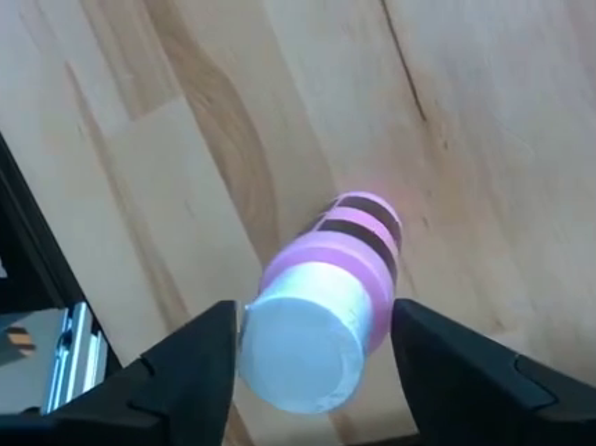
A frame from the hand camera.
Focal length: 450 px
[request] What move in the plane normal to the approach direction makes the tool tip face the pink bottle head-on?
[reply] left: 0.3 cm / up: 1.4 cm
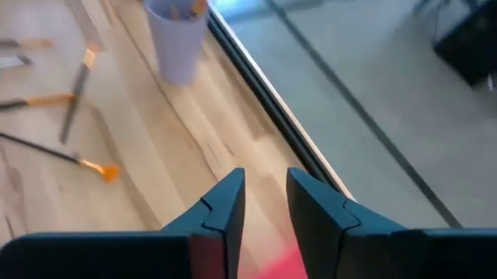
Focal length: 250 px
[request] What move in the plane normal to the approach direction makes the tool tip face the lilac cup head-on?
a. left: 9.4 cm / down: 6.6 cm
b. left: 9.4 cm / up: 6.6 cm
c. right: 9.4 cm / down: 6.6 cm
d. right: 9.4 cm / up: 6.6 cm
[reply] b.
